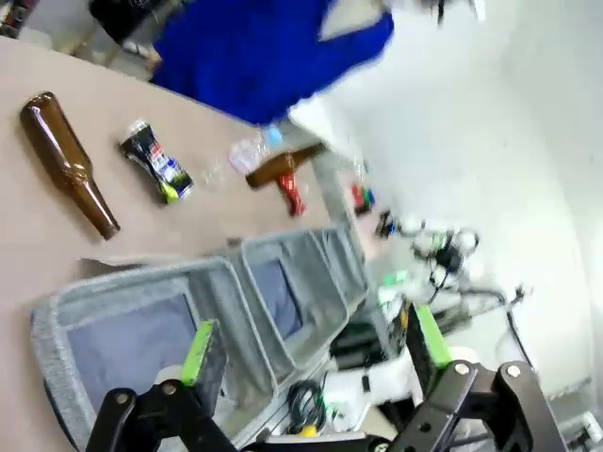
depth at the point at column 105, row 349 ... 32.6 cm
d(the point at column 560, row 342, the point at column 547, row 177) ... 178.4 cm
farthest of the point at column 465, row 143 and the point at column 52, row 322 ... The point at column 465, row 143
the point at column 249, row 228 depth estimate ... 71.0 cm
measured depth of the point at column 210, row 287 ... 48.1 cm
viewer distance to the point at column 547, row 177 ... 282.4 cm
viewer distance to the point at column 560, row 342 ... 281.4 cm
